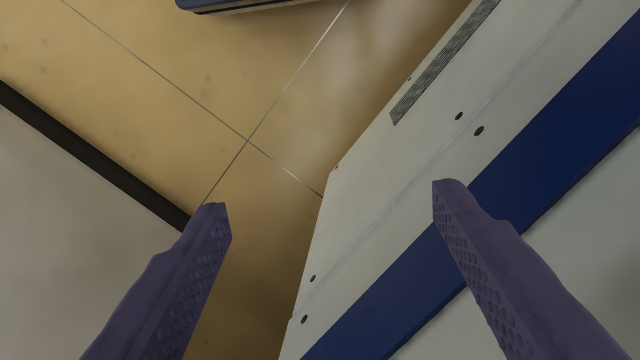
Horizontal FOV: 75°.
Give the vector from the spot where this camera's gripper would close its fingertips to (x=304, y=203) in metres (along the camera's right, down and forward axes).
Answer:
(-0.052, 0.062, 1.151)

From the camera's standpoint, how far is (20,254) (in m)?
0.879

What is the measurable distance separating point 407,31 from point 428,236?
92.6cm

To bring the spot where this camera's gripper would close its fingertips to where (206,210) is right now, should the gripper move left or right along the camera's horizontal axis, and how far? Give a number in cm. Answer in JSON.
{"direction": "left", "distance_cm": 4.6}

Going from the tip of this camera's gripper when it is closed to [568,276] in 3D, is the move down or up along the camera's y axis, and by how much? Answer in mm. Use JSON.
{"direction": "down", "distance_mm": 33}

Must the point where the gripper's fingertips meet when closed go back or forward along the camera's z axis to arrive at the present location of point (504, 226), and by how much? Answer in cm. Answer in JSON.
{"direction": "back", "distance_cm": 4.5}

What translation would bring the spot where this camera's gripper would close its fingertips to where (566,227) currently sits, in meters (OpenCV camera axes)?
(0.123, 0.012, 0.048)

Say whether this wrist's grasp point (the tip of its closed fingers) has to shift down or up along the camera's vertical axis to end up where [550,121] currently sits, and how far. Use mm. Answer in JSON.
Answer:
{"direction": "up", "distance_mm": 53}

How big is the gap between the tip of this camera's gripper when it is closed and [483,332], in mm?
117

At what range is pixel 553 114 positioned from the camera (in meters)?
0.295

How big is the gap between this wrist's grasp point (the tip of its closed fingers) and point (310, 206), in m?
1.155

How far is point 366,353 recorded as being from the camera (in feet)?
0.988

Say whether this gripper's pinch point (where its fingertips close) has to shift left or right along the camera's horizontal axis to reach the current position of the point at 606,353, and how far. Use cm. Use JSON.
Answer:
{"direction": "right", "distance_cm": 4.8}

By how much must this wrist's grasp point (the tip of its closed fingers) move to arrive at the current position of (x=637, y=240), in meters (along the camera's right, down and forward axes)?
(0.128, 0.013, 0.007)

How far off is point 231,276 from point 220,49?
73.5 centimetres

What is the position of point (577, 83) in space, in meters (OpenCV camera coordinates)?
(0.180, -0.068, 0.295)

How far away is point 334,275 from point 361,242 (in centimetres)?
5.2

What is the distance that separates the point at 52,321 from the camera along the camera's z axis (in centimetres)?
81.2

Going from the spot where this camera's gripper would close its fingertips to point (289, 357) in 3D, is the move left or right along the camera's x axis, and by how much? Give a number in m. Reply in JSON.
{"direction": "left", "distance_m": 0.036}

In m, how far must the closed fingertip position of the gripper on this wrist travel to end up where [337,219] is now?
0.523
